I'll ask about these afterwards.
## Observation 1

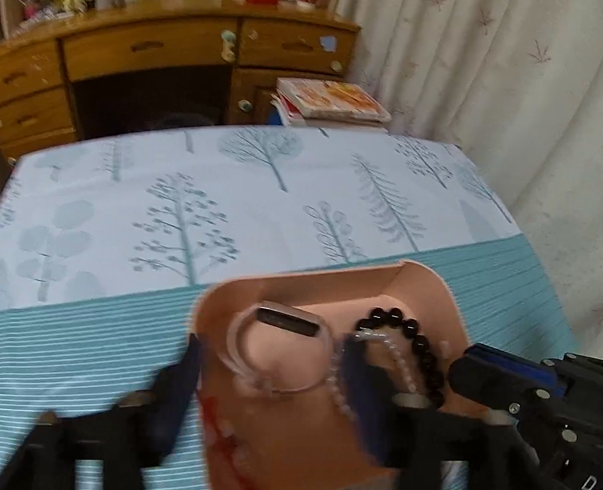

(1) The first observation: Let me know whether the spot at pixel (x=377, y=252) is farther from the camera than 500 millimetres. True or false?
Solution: False
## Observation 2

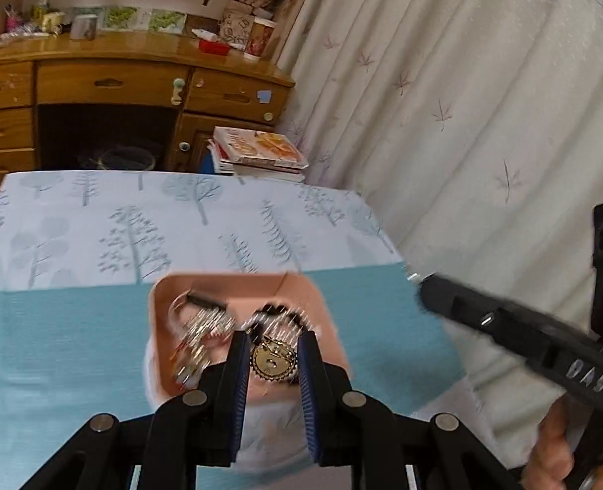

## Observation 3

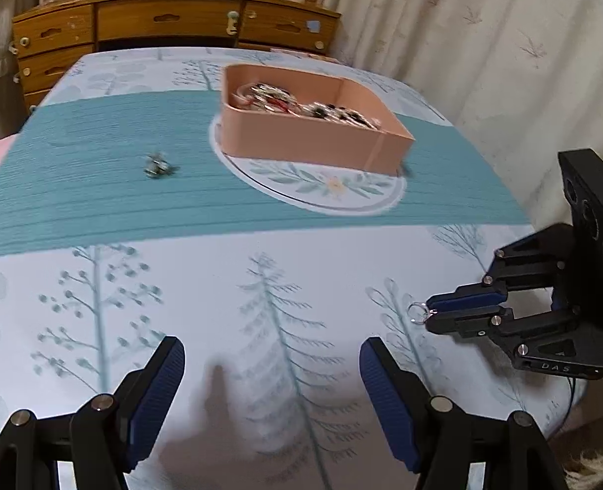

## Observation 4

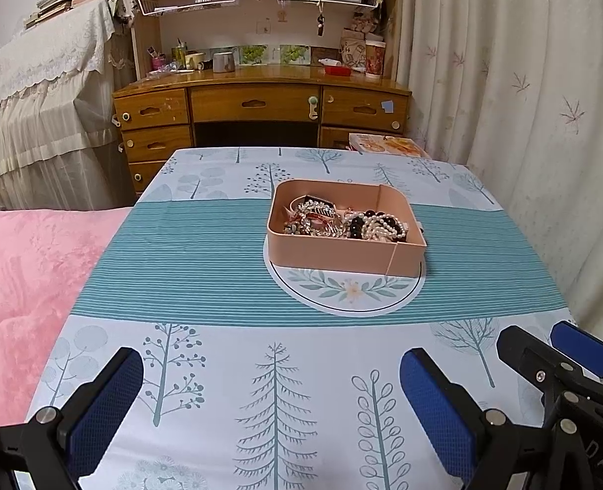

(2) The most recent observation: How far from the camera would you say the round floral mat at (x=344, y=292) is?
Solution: I'd estimate 323 millimetres.
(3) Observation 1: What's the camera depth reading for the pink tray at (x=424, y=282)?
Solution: It's roughly 217 millimetres from the lens.
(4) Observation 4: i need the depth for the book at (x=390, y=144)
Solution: I'd say 960 millimetres.
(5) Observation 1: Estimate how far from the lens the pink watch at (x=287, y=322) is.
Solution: 195 millimetres from the camera.
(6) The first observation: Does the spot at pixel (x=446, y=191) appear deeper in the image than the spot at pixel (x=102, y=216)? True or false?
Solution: True
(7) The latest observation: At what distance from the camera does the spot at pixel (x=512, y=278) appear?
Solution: That's 357 millimetres.
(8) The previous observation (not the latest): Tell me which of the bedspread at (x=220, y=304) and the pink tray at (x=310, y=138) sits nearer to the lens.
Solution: The bedspread is closer.
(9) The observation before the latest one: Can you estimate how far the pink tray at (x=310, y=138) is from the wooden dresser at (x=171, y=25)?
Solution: approx 915 millimetres
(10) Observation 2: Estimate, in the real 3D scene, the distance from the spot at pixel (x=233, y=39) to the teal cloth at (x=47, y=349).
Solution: About 1275 millimetres, straight-line.
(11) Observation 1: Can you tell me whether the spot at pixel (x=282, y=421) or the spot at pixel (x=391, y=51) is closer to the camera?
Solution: The spot at pixel (x=282, y=421) is closer to the camera.
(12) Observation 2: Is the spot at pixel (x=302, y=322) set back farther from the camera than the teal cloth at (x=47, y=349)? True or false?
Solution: True
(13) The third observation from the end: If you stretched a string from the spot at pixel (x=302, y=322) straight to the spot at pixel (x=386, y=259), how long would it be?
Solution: About 248 millimetres.
